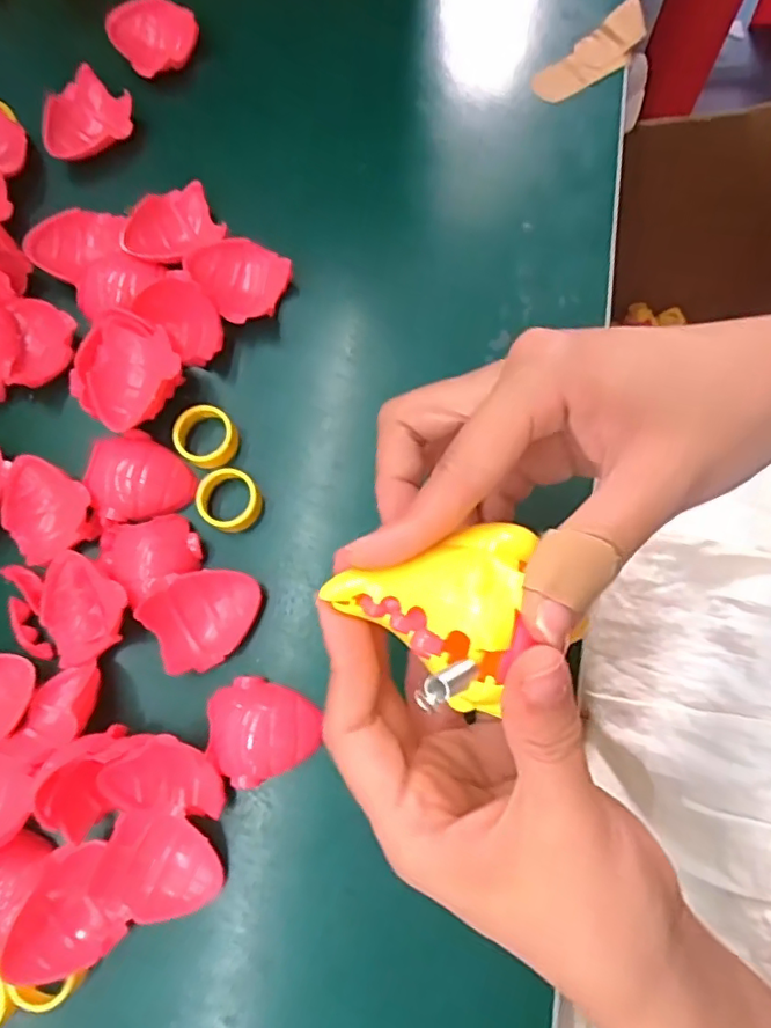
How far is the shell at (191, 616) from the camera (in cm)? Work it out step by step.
Edges: (157, 644), (260, 586)
Actual span ≈ 4.6 cm
Span in the image = √((260 − 157)² + (644 − 586)²) = 118 px
Focal length ≈ 660 px
Distance = focal length × actual span / span in the image = 660 × 4.6 / 118 = 25.7 cm
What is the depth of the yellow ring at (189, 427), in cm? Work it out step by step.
Edges: (171, 437), (239, 437)
Actual span ≈ 2.9 cm
Span in the image = 239 − 171 = 68 px
Distance = focal length × actual span / span in the image = 660 × 2.9 / 68 = 28.1 cm
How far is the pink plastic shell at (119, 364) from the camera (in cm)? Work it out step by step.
Edges: (156, 325), (95, 420)
Actual span ≈ 4.8 cm
Span in the image = √((156 − 95)² + (420 − 325)²) = 113 px
Distance = focal length × actual span / span in the image = 660 × 4.8 / 113 = 28.0 cm
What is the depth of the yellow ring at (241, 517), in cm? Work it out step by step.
Edges: (194, 500), (262, 500)
Actual span ≈ 2.8 cm
Span in the image = 262 − 194 = 68 px
Distance = focal length × actual span / span in the image = 660 × 2.8 / 68 = 27.2 cm
